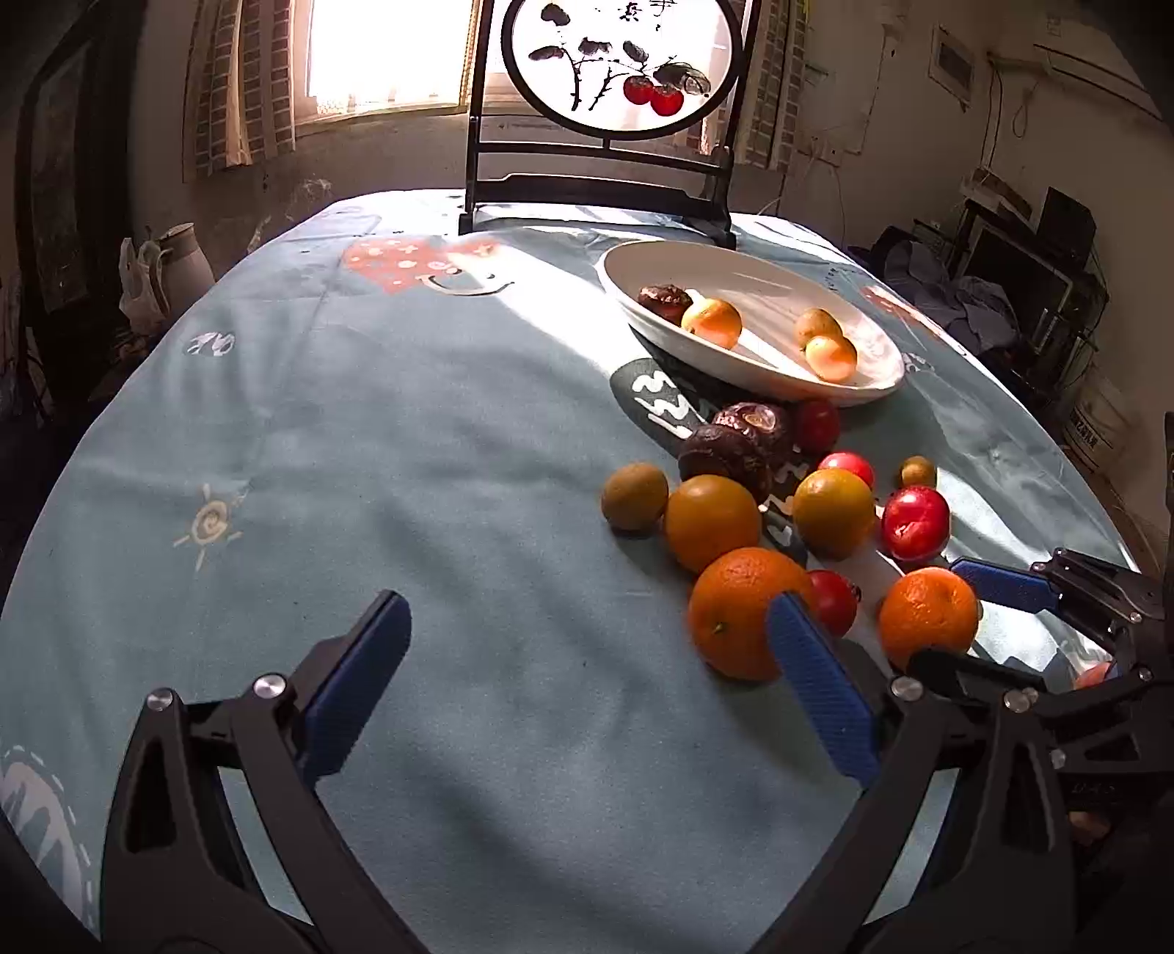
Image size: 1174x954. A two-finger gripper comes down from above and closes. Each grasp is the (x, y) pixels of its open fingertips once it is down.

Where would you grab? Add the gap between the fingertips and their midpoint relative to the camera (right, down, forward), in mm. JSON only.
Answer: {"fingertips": [[860, 484], [958, 581]], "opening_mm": 78, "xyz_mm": [167, 34, 187]}

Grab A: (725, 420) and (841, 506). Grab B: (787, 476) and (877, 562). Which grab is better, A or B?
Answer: B

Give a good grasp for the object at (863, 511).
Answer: [[765, 475], [888, 570]]

